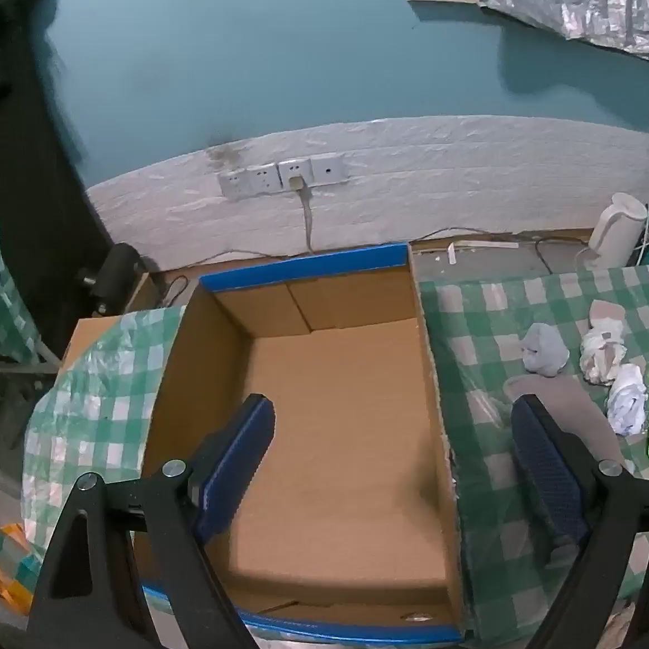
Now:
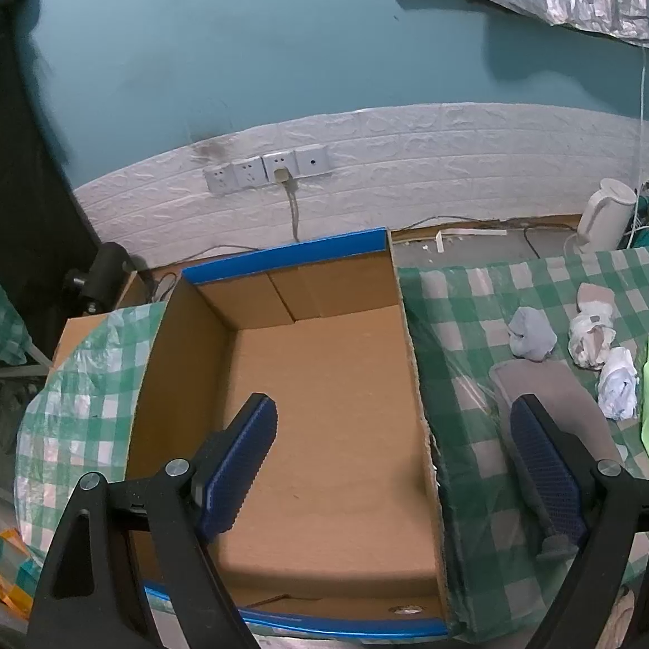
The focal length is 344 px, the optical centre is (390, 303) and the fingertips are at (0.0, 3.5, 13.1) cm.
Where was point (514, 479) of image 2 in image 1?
[524, 490]
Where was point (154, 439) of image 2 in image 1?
[168, 443]
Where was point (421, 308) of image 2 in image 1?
[436, 322]
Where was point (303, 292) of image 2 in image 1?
[321, 303]
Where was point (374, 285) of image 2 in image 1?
[392, 298]
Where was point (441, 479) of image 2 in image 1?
[457, 491]
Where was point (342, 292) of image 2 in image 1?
[355, 305]
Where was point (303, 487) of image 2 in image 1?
[316, 495]
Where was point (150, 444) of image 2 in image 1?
[164, 448]
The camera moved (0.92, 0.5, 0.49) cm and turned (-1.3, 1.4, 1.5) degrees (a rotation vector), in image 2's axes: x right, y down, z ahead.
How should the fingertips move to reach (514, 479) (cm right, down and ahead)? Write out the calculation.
Same point in image 1: (524, 490)
Lens distortion: too large to triangulate
Estimated depth ≈ 26.7 cm
Right of the camera ≈ 11.2 cm
Down from the camera ≈ 15.9 cm
From the fingertips = (right, down, depth) - fingertips = (11.2, 15.9, 26.7) - (0.0, 3.5, 13.1) = (11.2, 12.4, 13.6) cm
Between the fingers? no
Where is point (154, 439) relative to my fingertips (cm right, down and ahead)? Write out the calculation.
Same point in image 1: (168, 443)
Lens distortion: too large to triangulate
Estimated depth ≈ 22.2 cm
Right of the camera ≈ -20.0 cm
Down from the camera ≈ 11.5 cm
From the fingertips = (right, down, depth) - fingertips = (-20.0, 11.5, 22.2) - (0.0, 3.5, 13.1) = (-20.0, 8.0, 9.1) cm
Between the fingers? no
